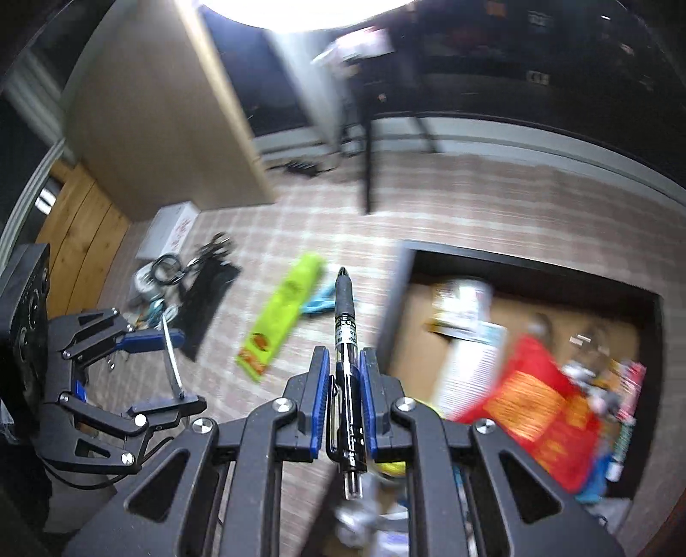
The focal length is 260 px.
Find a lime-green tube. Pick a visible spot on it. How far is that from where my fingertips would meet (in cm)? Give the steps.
Where the fingertips would meet: pixel (345, 358), depth ≈ 12.9 cm
Lime-green tube: pixel (279, 316), depth ≈ 27.9 cm
Ahead = object depth - fingertip depth = 27.9 - 12.9 = 15.0 cm
Right of the fingertips ≈ -7.0 cm
Down from the fingertips ≈ -0.3 cm
Total distance = √(ahead² + right² + down²) = √(15.0² + (-7.0)² + (-0.3)²) = 16.6 cm
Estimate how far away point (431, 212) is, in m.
0.29
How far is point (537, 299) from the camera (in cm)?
20.5
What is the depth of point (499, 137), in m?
0.28
